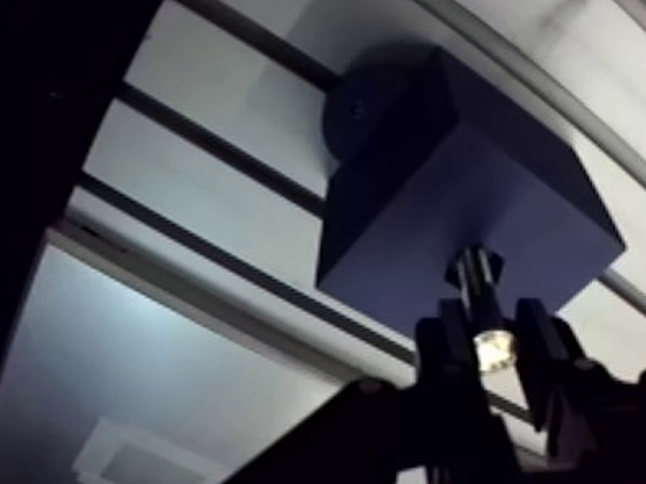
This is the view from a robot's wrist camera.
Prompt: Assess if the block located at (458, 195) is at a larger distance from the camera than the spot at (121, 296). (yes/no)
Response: no

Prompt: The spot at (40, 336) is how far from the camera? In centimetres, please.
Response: 31.5 centimetres or so.

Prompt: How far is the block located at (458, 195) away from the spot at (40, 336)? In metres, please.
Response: 0.244 metres or so.

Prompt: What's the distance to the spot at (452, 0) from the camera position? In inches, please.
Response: Maybe 8.7 inches.

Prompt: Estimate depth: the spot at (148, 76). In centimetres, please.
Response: 24.1 centimetres, roughly.

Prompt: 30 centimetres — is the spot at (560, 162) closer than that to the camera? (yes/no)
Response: yes

